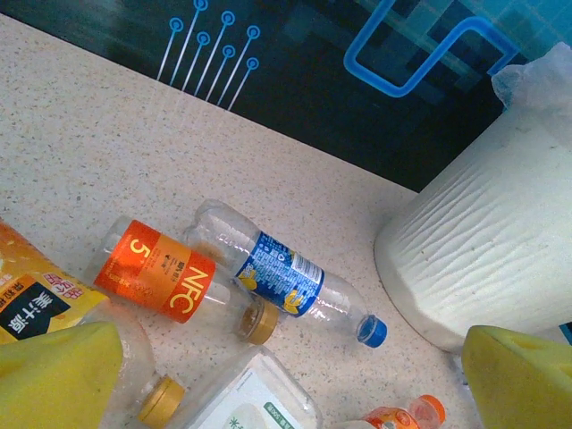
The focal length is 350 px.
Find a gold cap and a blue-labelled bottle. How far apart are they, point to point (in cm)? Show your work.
Gold cap: at (162, 402), depth ≈ 22.0 cm
Blue-labelled bottle: at (274, 272), depth ≈ 32.5 cm
Gap in the image plane ≈ 9.6 cm
Depth gap = 32.5 − 22.0 = 10.5 cm
Straight-line distance = √(gap in the image plane² + depth gap²) = √(9.6² + 10.5²) = 14.2 cm
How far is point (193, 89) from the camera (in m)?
0.516
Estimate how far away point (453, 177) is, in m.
0.420
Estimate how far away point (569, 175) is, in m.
0.308
